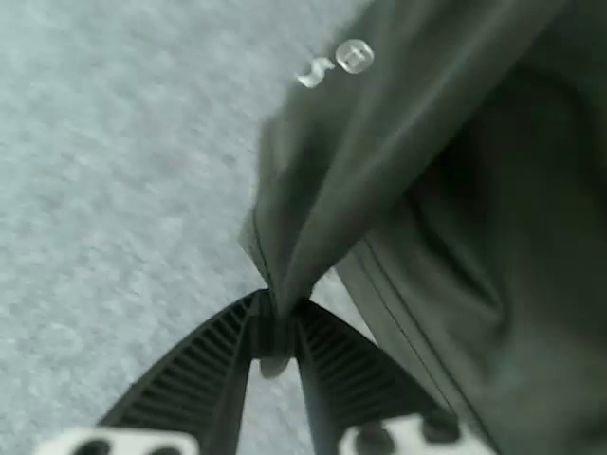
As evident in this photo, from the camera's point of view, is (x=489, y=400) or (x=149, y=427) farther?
(x=489, y=400)

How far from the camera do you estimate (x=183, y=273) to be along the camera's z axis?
0.696ft

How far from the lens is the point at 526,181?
14.6 cm

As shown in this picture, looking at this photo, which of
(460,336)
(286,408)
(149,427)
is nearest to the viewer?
(149,427)

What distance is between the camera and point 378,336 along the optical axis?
17.2cm

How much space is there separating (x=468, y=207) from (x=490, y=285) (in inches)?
1.15

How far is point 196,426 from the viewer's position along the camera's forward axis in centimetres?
8.0

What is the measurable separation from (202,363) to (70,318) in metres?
0.175

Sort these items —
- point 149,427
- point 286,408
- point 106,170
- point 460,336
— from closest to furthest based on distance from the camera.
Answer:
point 149,427 → point 460,336 → point 286,408 → point 106,170

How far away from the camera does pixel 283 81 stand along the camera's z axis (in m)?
0.191

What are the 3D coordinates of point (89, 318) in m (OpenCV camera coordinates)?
(-0.115, 0.049, 0.232)

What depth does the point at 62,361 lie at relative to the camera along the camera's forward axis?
9.43 inches

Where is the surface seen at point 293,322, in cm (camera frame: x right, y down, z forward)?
(-0.3, 2.6, 12.0)

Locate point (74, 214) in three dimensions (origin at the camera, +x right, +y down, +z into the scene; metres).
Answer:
(-0.123, -0.007, 0.232)

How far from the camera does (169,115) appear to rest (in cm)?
21.0

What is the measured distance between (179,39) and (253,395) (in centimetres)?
17.4

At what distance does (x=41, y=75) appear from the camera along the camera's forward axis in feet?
0.759

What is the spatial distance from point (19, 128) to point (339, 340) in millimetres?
228

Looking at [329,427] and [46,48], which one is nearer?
[329,427]

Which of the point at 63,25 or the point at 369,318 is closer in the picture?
the point at 369,318

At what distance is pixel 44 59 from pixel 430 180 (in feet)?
0.697

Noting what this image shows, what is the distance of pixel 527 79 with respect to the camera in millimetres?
140

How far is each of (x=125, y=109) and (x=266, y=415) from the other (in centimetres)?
16.6
